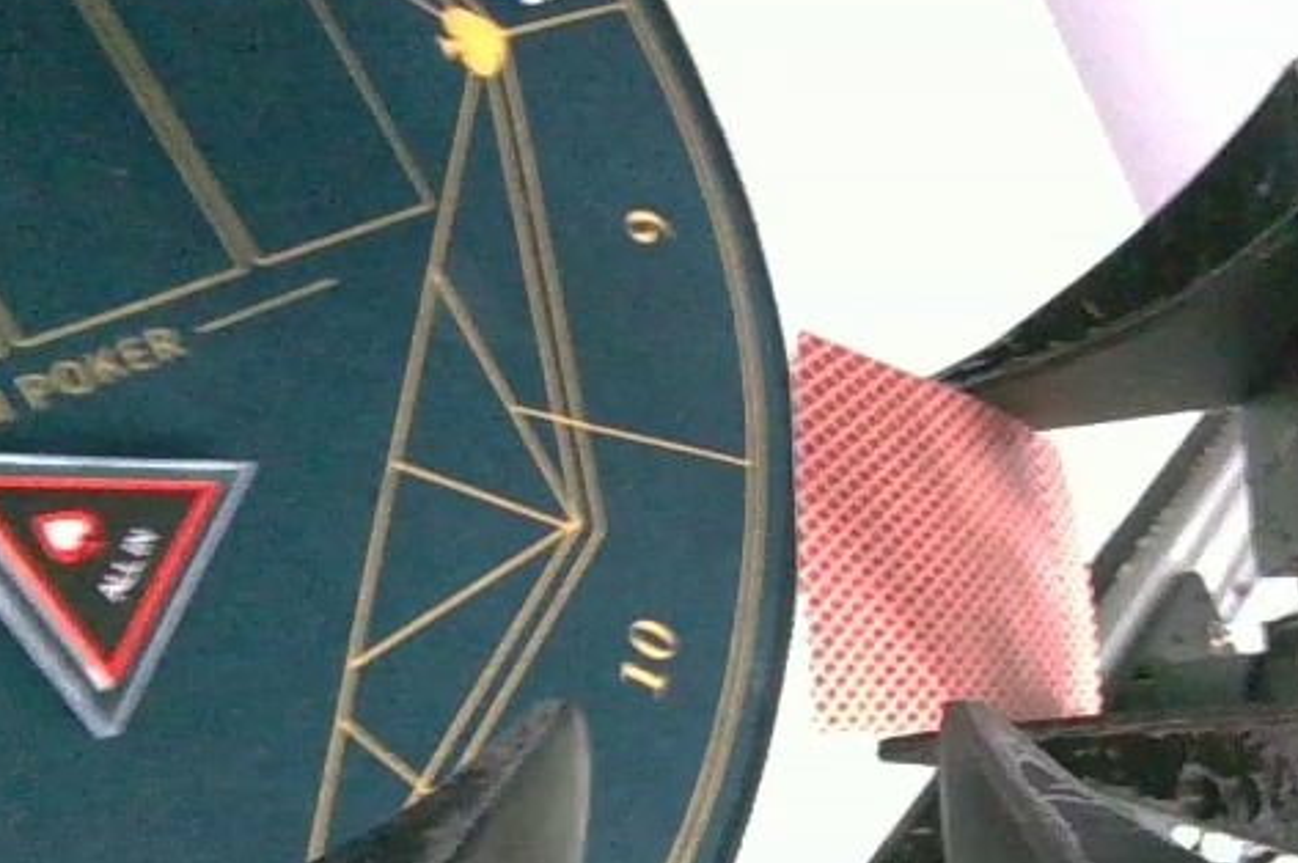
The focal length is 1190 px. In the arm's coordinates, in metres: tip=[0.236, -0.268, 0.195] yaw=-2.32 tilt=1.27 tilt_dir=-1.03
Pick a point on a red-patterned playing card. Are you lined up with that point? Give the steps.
Red-patterned playing card: pixel (939, 548)
Going straight down, the gripper lands at: (243, 813)
Error right in the picture ≈ 0.061 m
Error up in the picture ≈ 0.040 m
Picture right, in the arm's axes = (cos(yaw), sin(yaw)) = (cos(-2.32), sin(-2.32)) = (-0.681, -0.732)
Picture up, in the arm's axes = (-sin(yaw), cos(yaw)) = (0.732, -0.681)
Move = error right · picture right + error up · picture up = 0.061 · (-0.681, -0.732) + 0.040 · (0.732, -0.681) = (-0.012, -0.072) m
Goal = tip + move = (0.236, -0.268) + (-0.012, -0.072) = (0.224, -0.340) m
Distance to move = √((-0.012)² + (-0.072)²) = 0.073 m
Lined up (within 0.02 m)? 0.073 ≥ 0.02, so no
